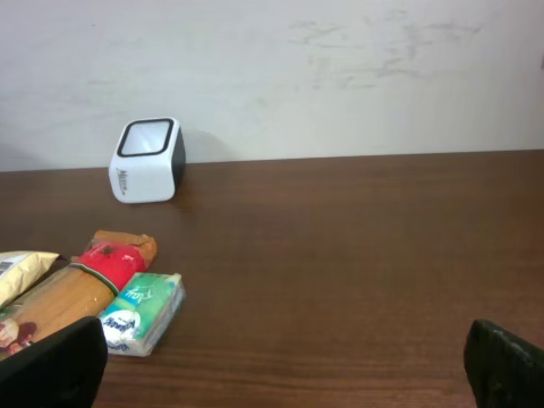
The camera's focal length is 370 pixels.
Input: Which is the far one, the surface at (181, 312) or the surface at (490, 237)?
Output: the surface at (490, 237)
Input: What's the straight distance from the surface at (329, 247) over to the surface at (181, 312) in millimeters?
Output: 169 millimeters
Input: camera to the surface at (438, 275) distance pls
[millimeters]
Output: 354 millimeters
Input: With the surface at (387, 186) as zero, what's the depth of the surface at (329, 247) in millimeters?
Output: -113 millimeters
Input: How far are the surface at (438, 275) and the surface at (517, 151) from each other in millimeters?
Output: 369 millimeters
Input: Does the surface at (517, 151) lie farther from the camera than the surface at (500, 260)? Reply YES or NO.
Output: YES
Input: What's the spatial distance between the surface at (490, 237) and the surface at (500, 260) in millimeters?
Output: 40 millimeters
